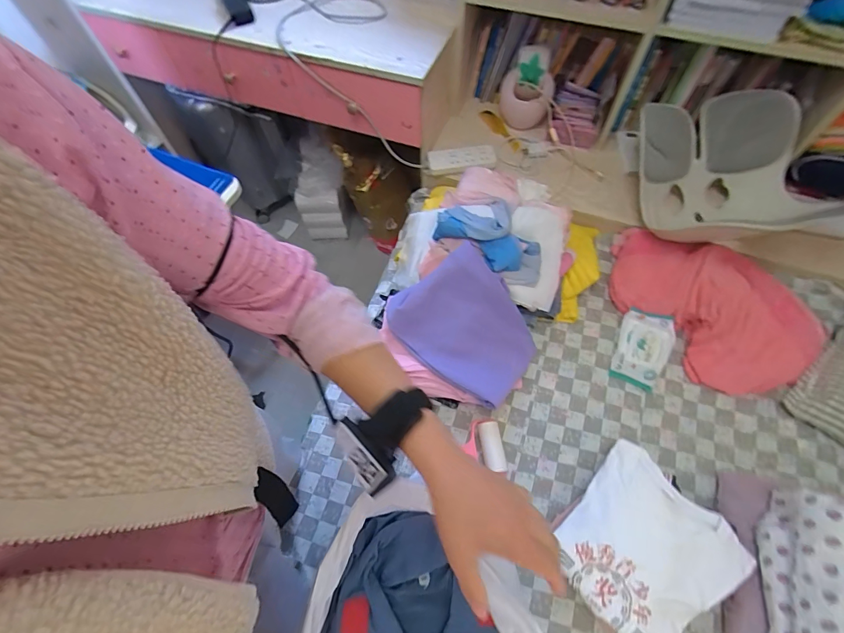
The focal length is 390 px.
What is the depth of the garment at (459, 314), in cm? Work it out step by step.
Endpoints: (416, 282), (505, 400)
Real span ≈ 31.6 cm
Span in the image = √((505 − 416)² + (400 − 282)²) = 148 px
Depth = focal length × real span / span in the image = 390 × 31.6 / 148 = 83.3 cm
